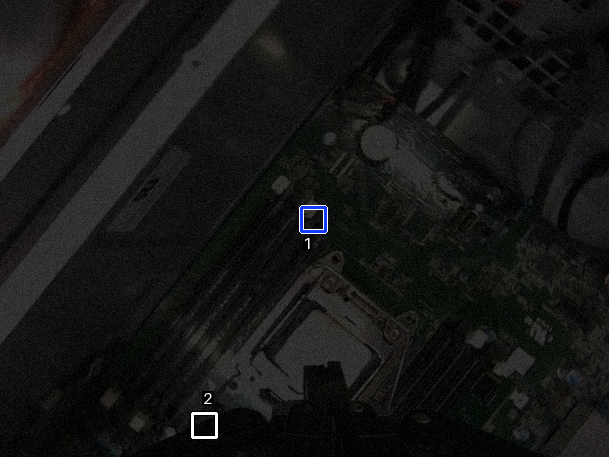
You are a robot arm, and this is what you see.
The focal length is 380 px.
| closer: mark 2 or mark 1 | mark 2 |
